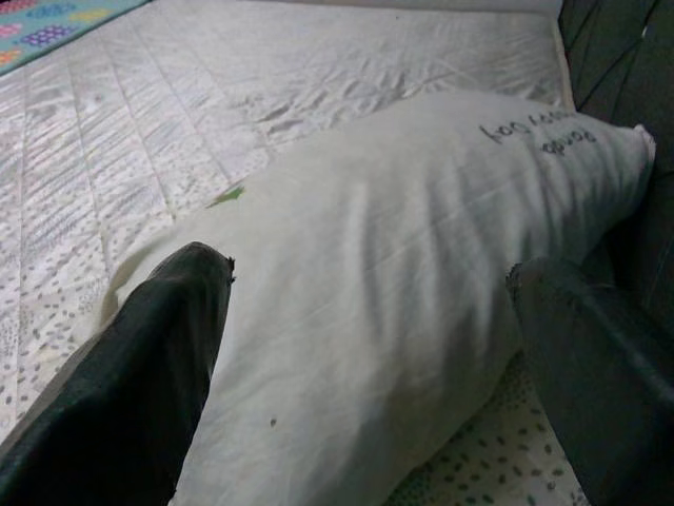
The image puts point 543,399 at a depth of 0.089 m.
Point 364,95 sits 0.843 m from the camera.
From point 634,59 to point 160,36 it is 1.080 m.
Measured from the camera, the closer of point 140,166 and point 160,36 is point 140,166.
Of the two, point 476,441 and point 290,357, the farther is point 476,441.
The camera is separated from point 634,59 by 0.552 m.
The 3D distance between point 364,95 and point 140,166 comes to 0.434 m.
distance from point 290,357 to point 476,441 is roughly 0.198 m
